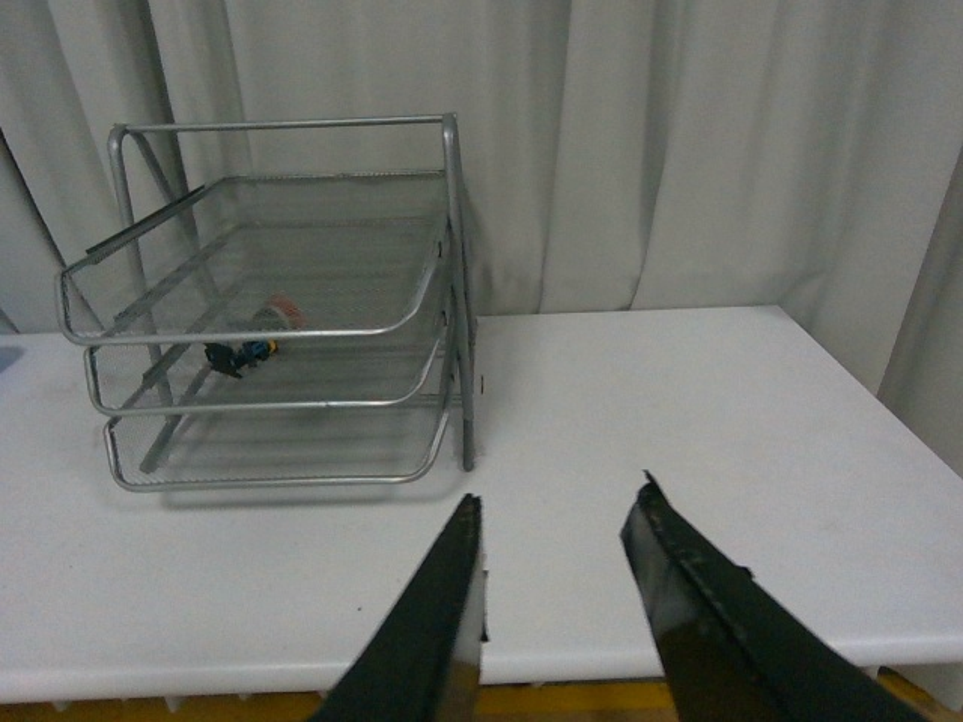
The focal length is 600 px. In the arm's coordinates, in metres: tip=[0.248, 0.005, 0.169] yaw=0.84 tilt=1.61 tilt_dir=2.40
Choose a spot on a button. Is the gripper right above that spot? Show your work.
Button: at (243, 357)
Going straight down, the gripper lands: below the picture
Offset right in the picture ≈ -0.199 m
Offset up in the picture ≈ 0.340 m
Picture right, in the arm's axes = (cos(yaw), sin(yaw)) = (cos(0.84), sin(0.84)) = (0.667, 0.745)
Picture up, in the arm's axes = (-sin(yaw), cos(yaw)) = (-0.745, 0.667)
Move = offset right × picture right + offset up × picture up = -0.199 × (0.667, 0.745) + 0.340 × (-0.745, 0.667) = (-0.386, 0.079) m
Target = tip + move = (0.248, 0.005) + (-0.386, 0.079) = (-0.138, 0.084) m
Length of the move = √((-0.386)² + 0.079²) = 0.394 m
Lined up (within 0.02 m)? 0.394 ≥ 0.02, so no
